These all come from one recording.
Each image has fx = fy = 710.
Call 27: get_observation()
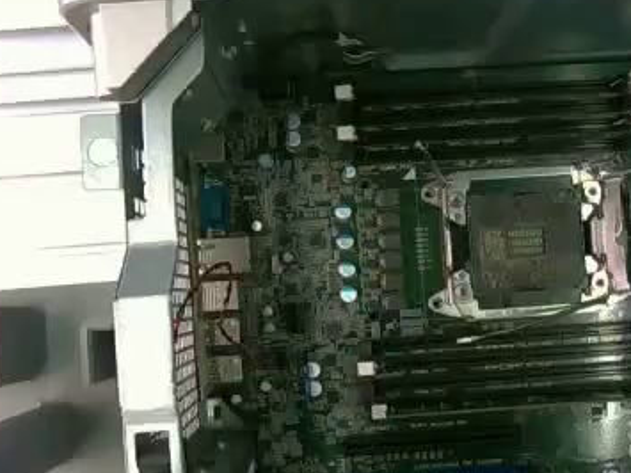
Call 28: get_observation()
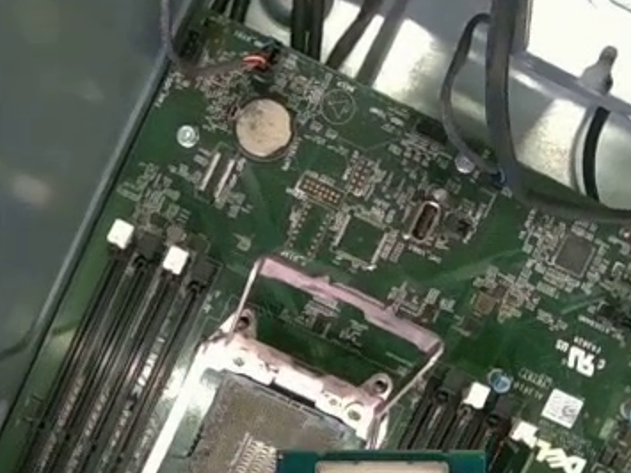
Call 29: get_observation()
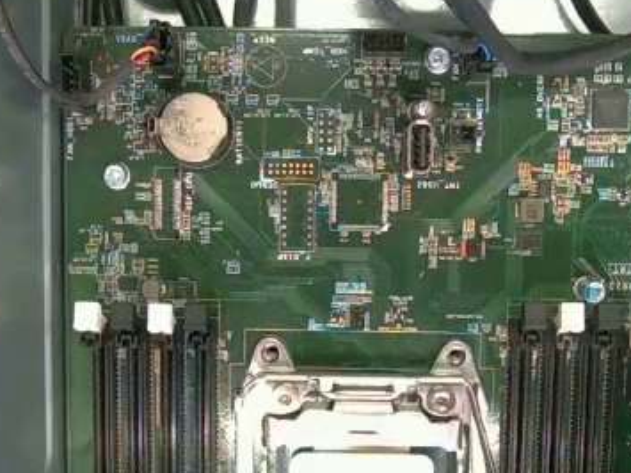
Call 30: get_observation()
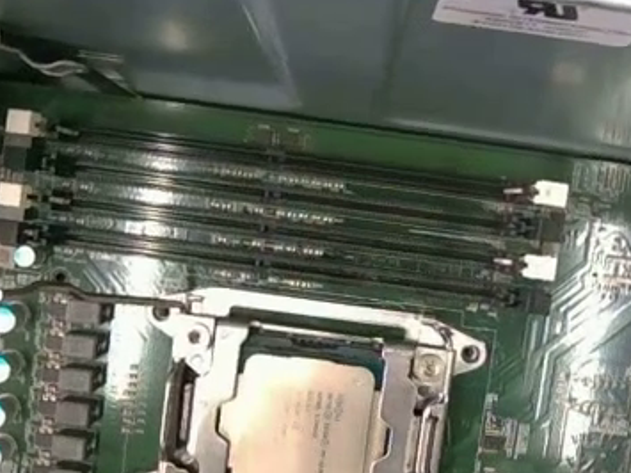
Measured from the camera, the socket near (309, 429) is 20.8 cm away.
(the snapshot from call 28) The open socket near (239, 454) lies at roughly 25.9 cm from the camera.
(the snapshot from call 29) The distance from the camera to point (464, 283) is 21.3 cm.
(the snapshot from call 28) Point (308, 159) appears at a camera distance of 26.0 cm.
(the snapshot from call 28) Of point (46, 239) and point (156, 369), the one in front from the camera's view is point (46, 239).
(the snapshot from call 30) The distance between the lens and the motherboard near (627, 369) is 21.2 cm.
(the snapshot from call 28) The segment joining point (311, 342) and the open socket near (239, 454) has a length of 5.0 cm.
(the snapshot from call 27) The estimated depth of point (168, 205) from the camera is 22.3 cm.
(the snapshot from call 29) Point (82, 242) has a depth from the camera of 21.7 cm.
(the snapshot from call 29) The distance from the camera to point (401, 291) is 21.4 cm.
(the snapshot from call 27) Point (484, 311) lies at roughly 35.6 cm from the camera.
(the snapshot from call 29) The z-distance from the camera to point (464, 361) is 21.2 cm.
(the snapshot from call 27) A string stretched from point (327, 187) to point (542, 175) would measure 11.1 cm.
